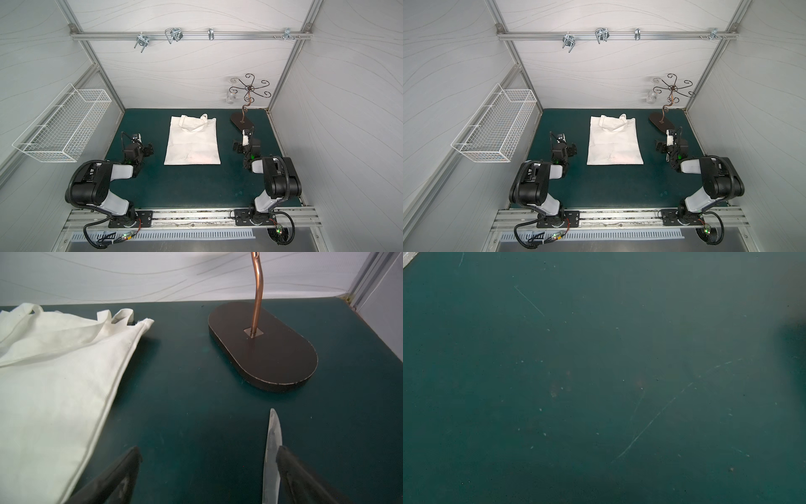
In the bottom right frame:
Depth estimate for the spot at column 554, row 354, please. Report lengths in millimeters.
Depth: 220 mm.
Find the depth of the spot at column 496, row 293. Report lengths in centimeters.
26.5 cm from the camera.
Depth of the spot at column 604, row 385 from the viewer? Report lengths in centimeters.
20.2 cm, roughly.
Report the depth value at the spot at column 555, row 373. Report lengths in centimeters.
It's 21.0 cm away.
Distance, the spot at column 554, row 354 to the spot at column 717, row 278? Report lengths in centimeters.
17.5 cm or so.
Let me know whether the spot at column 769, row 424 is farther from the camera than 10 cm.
yes
